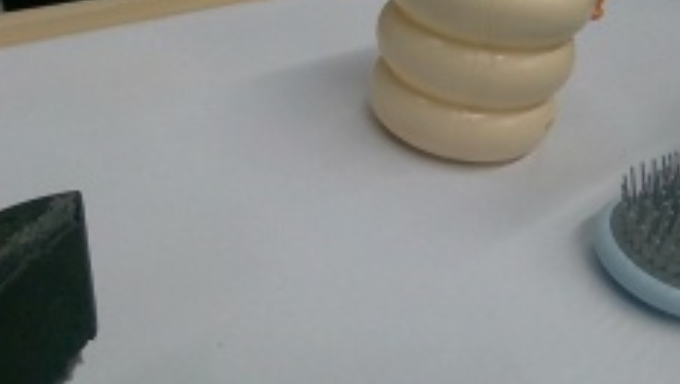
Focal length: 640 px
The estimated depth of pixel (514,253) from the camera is 281 millimeters.
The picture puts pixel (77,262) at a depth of 83 millimeters.
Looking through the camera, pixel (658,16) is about 541 millimeters away.
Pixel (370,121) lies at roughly 354 millimeters from the camera.
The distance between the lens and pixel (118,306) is 234 millimeters.
